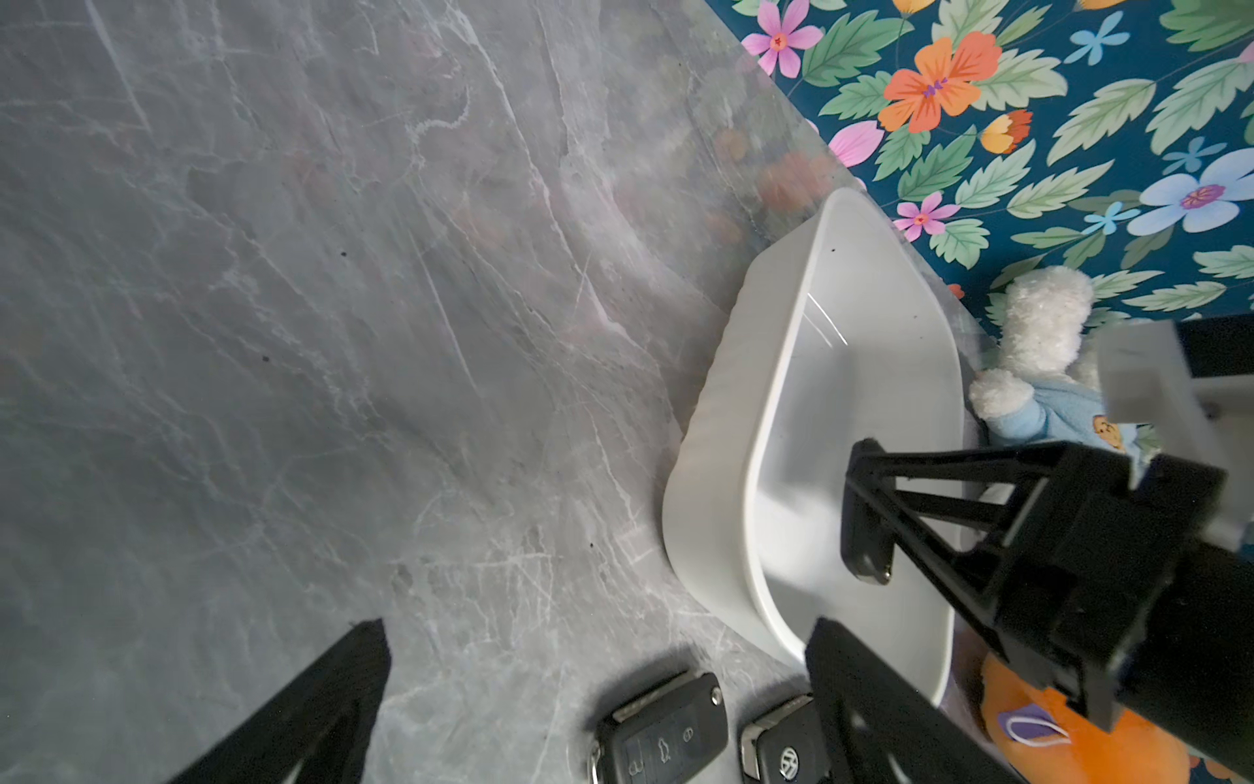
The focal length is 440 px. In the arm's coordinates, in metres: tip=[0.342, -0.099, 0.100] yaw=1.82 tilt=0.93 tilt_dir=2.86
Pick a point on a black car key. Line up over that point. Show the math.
Black car key: at (663, 736)
Where the gripper would land: (478, 599)
Offset right in the picture ≈ 0.075 m
Offset up in the picture ≈ -0.052 m
Picture right, in the arm's axes = (cos(yaw), sin(yaw)) = (cos(1.82), sin(1.82)) = (-0.247, 0.969)
Picture up, in the arm's axes = (-sin(yaw), cos(yaw)) = (-0.969, -0.247)
Move = offset right * picture right + offset up * picture up = 0.075 * (-0.247, 0.969) + (-0.052) * (-0.969, -0.247) = (0.032, 0.086) m
Goal = tip + move = (0.342, -0.099) + (0.032, 0.086) = (0.374, -0.013) m
Distance to move = sqrt(0.032^2 + 0.086^2) = 0.092 m
Lined up before the move (within 0.02 m)? 0.092 >= 0.02, so no
